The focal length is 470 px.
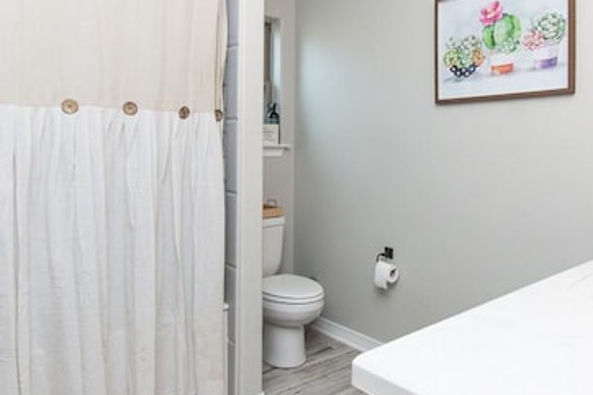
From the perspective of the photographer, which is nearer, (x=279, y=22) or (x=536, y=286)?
(x=536, y=286)

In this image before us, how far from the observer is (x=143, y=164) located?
1.75 metres

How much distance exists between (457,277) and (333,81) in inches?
52.6

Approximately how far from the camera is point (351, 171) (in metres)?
2.66

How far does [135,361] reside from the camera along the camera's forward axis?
1801 millimetres

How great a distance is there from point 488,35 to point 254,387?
1814mm

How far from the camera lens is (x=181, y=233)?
1.87 metres

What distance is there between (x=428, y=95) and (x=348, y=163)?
662 mm

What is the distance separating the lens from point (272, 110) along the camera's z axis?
3037 mm

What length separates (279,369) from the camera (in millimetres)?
2501

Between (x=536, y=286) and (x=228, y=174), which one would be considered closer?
(x=536, y=286)

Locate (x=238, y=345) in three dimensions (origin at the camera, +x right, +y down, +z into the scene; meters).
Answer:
(-0.23, 0.61, 2.04)

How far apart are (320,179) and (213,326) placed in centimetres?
122

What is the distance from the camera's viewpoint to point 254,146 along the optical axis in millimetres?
1994

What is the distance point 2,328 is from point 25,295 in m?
0.10

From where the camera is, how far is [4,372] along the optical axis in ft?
5.12

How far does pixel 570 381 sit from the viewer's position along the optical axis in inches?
22.3

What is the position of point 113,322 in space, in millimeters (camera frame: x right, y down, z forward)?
(-631, 429, 1755)

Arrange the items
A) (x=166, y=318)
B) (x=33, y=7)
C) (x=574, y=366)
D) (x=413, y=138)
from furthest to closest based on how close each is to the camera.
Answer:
(x=413, y=138)
(x=166, y=318)
(x=33, y=7)
(x=574, y=366)

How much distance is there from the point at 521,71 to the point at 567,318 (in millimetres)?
1363

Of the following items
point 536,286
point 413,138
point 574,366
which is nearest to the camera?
point 574,366

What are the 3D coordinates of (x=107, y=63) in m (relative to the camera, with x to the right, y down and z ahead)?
(-0.66, -0.48, 1.68)

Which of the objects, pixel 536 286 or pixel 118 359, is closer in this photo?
pixel 536 286
